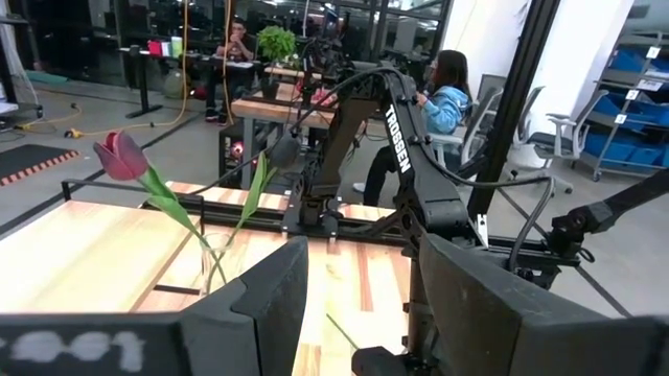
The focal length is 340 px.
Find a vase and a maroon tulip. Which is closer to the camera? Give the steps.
Vase: pixel (212, 277), depth ≈ 51.7 cm
Maroon tulip: pixel (123, 161), depth ≈ 31.5 cm
Compare the depths: 31.5 < 51.7
Closer to the camera: maroon tulip
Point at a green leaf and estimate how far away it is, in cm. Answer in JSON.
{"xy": [161, 203], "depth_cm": 37.3}
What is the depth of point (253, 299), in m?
0.065
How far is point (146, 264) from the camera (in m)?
0.391
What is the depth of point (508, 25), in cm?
396.5
